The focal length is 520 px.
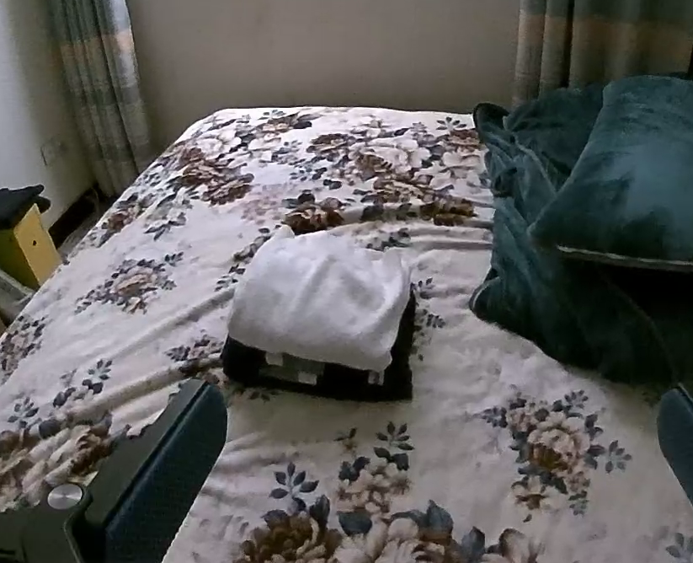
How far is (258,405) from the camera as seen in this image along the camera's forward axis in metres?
0.83

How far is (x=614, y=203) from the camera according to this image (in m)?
0.76

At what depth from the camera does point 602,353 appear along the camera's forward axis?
2.462ft

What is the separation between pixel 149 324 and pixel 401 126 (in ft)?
3.05

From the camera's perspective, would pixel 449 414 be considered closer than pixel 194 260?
Yes

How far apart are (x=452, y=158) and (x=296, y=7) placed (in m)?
0.90

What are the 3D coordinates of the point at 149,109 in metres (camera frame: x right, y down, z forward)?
(-0.932, -0.749, 2.122)

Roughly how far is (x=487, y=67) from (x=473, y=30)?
0.14 m

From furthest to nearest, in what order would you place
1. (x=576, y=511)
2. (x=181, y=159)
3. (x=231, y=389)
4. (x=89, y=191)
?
(x=89, y=191) → (x=181, y=159) → (x=231, y=389) → (x=576, y=511)

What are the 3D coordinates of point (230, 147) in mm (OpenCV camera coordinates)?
(-366, -397, 1501)

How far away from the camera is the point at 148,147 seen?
2046 millimetres

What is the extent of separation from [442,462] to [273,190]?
0.82m

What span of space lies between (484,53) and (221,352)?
4.386 ft

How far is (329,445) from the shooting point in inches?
30.32

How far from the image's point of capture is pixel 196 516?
2.248 feet

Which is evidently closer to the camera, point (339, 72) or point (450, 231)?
point (450, 231)

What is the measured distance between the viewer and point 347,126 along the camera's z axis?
59.73 inches

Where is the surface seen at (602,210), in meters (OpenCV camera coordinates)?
(0.425, -0.115, 0.767)

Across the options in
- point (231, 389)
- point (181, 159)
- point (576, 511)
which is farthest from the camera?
point (181, 159)

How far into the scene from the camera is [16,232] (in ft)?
4.89

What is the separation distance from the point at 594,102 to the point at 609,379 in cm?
71.7

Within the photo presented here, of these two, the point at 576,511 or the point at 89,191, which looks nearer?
the point at 576,511

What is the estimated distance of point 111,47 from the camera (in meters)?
1.75
